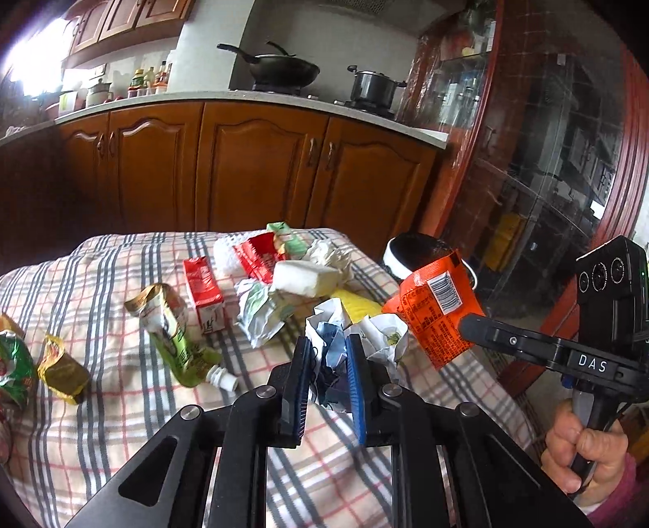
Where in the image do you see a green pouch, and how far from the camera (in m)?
[173,334], 0.201 m

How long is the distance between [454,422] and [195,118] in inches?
39.22

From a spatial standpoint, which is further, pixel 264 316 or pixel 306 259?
pixel 306 259

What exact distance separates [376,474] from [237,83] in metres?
1.350

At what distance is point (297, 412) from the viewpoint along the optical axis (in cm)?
6.7

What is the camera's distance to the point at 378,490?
138 millimetres

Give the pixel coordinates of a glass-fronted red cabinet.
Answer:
[550,162]

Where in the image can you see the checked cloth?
[120,408]

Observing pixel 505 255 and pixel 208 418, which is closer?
pixel 208 418

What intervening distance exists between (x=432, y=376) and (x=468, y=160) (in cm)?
82.3

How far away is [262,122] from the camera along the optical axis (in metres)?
0.763

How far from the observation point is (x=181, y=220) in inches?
35.65

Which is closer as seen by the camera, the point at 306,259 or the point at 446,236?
the point at 306,259

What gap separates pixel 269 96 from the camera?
0.710 meters

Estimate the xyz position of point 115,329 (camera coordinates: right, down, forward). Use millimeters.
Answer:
(-238, 70, 208)

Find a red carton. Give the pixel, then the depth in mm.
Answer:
[204,293], 242 mm

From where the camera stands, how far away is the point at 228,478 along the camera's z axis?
0.039 meters

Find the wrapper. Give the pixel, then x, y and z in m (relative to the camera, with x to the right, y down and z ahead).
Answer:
[432, 309], at (0.067, 0.028, 0.147)

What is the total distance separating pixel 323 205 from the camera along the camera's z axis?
966 mm

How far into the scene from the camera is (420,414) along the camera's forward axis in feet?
0.200

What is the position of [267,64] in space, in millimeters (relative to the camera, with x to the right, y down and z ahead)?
(-233, -808, 774)

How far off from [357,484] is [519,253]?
4.280 feet
